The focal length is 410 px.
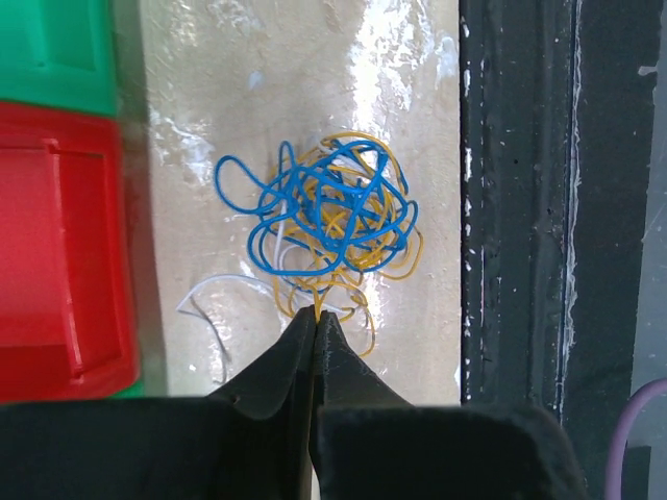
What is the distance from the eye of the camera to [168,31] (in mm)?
193

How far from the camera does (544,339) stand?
24.4 cm

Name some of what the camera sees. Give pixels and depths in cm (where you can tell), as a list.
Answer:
- table (406, 63): 21.1 cm
- white strand (231, 277)

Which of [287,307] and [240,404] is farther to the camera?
[287,307]

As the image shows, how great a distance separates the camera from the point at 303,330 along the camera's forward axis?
11.9 cm

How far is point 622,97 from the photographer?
0.731 feet

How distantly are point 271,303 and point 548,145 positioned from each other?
0.18 m

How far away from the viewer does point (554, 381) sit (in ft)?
0.82

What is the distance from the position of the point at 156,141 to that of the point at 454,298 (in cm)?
18.2

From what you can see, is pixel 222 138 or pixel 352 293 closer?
pixel 222 138

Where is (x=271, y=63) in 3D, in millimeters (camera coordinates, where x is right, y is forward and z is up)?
(-34, 202, 95)

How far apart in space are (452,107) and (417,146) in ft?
0.09

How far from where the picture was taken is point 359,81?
0.21 metres

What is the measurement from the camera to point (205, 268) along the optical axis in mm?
214

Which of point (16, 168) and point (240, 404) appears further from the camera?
point (16, 168)

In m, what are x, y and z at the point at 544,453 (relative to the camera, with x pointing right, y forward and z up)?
(0.016, 0.031, -0.015)

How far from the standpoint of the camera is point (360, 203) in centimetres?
19.8

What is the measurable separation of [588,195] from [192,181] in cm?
21.8
